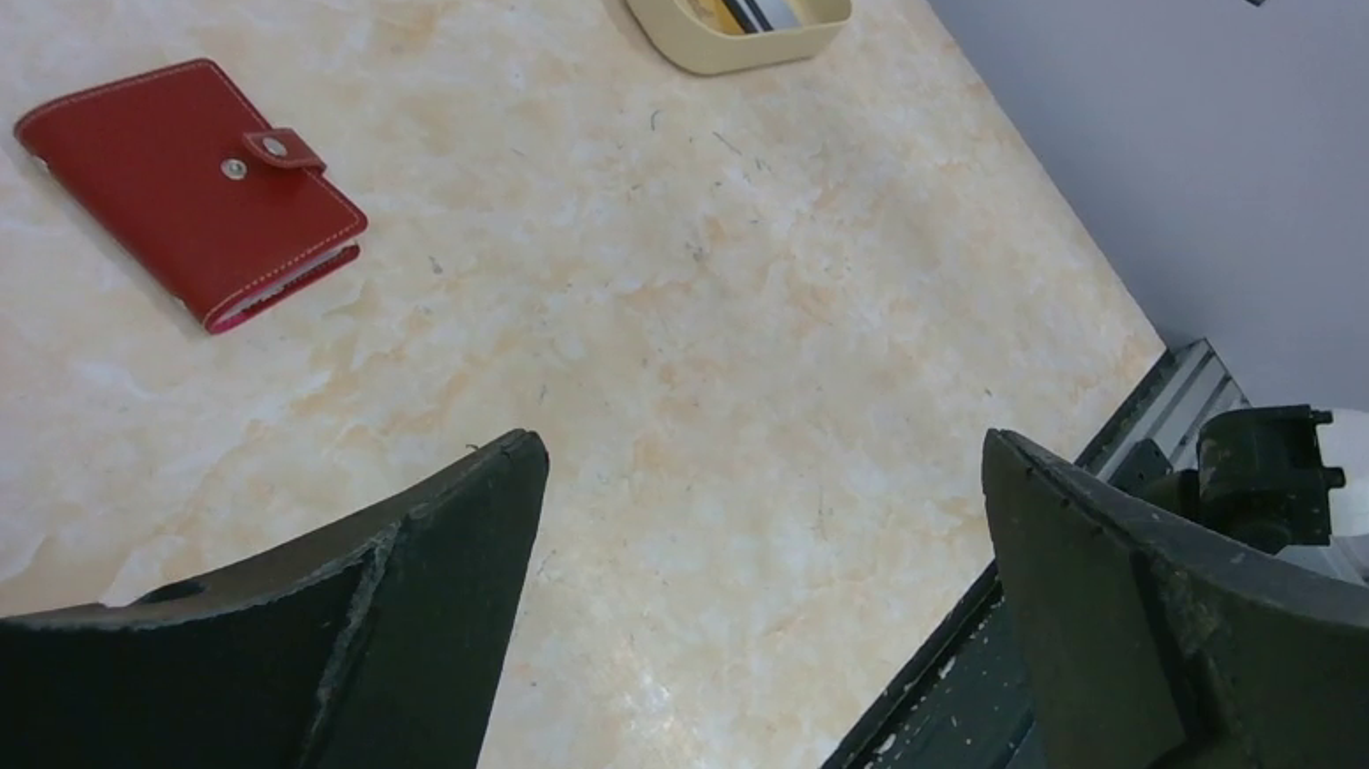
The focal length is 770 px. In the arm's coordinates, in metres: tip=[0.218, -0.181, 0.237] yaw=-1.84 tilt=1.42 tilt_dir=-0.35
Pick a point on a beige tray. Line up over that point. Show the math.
Beige tray: pixel (708, 52)
Spot straight below the gripper: (497, 636)
Error right in the picture ≈ 0.066 m
Error up in the picture ≈ 0.374 m
Picture right, in the arm's axes = (cos(yaw), sin(yaw)) = (cos(-1.84), sin(-1.84)) = (-0.266, -0.964)
Picture up, in the arm's axes = (-sin(yaw), cos(yaw)) = (0.964, -0.266)
Move = error right × picture right + error up × picture up = 0.066 × (-0.266, -0.964) + 0.374 × (0.964, -0.266) = (0.343, -0.163) m
New position = tip + move = (0.218, -0.181) + (0.343, -0.163) = (0.561, -0.344) m
Length of the move = √(0.343² + (-0.163)²) = 0.380 m
Already lined up (within 0.02 m)? 0.380 ≥ 0.02, so no
